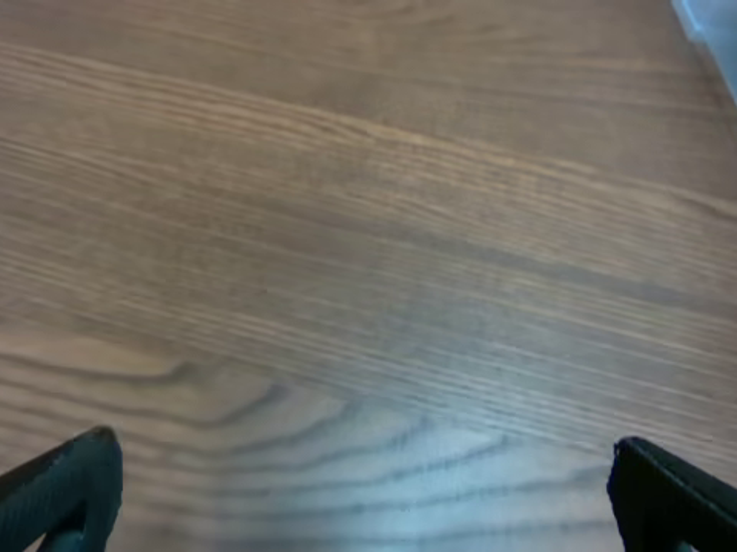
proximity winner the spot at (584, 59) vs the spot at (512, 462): spot at (512, 462)
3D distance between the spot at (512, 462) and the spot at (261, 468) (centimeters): 10
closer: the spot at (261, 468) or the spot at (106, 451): spot at (106, 451)
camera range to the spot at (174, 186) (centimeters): 25
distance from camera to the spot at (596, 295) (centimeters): 24
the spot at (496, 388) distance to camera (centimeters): 21
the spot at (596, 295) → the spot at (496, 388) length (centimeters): 7
